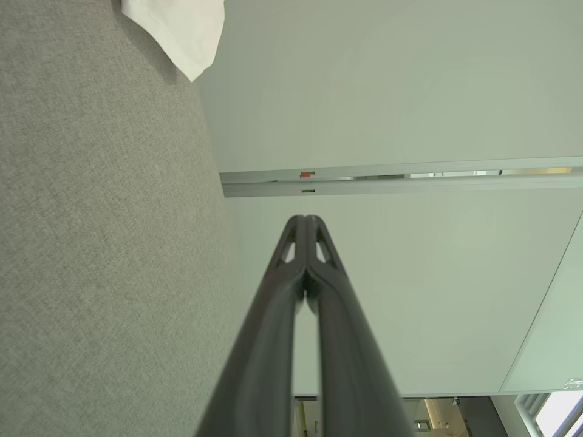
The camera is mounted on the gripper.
Depth ordering question: the spot at pixel [45, 390] in front of the spot at pixel [129, 408] relative to the camera? Answer in JSON. Answer: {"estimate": true}
